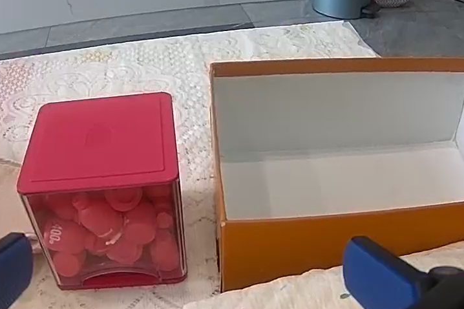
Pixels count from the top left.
Does a 25 centimeters opening suffice to grasp the red box seen at (98, 182) across its width? Write 1 for yes and 0 for no.
1
In this picture, how far from the camera is the orange cardboard box seen at (410, 156) (centimetres)? Just the number.
48.7
Judging from the image, how far is the orange cardboard box seen at (410, 156) from the red box seen at (98, 182) (centimetres)? Just the number.
34.7
